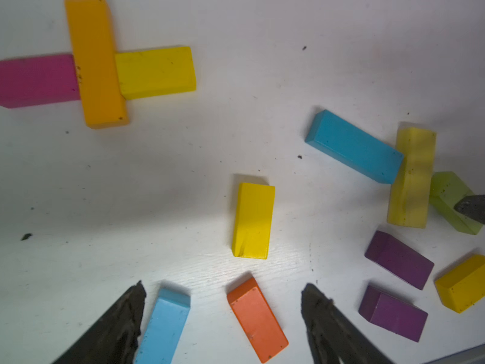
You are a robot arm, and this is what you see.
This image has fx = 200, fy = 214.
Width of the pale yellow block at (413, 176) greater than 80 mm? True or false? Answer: False
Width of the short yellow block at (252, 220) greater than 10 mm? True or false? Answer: True
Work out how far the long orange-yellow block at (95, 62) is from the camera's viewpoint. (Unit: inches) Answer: The long orange-yellow block at (95, 62) sits about 6.2 in away.
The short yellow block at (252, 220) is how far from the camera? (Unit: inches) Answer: I'd say 6.9 in.
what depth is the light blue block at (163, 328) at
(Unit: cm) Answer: Estimated at 16.8 cm.
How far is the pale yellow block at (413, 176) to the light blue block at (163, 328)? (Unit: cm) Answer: Around 26.0 cm.
